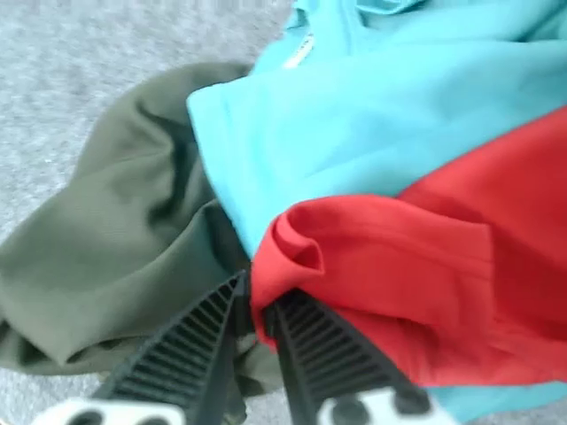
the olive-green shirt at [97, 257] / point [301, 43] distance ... 5.3 inches
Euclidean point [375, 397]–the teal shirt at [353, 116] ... 4.3 inches
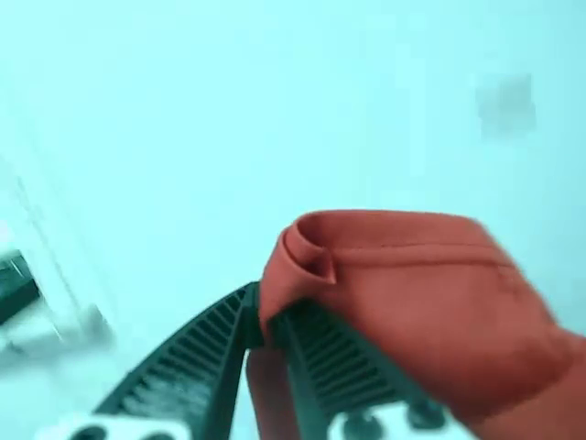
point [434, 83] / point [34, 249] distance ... 21.1 inches
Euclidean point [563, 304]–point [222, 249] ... 17.6 inches
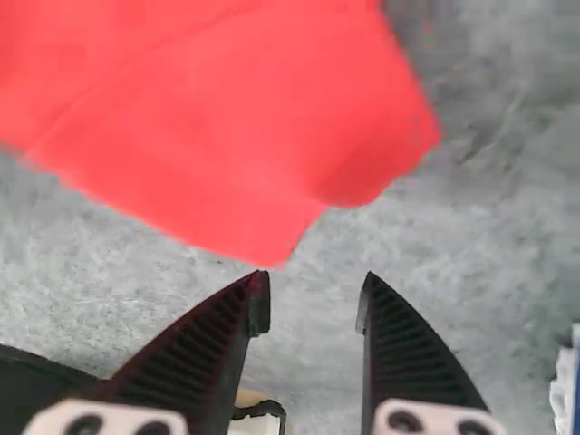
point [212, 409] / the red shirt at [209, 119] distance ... 3.7 inches
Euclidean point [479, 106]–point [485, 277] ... 3.2 inches
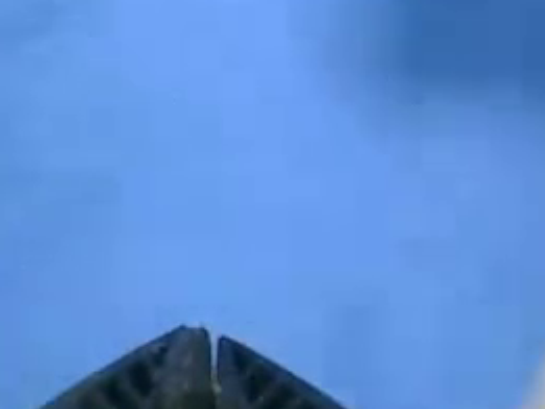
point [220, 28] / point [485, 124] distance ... 2.2 inches
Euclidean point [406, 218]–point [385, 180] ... 0.4 inches
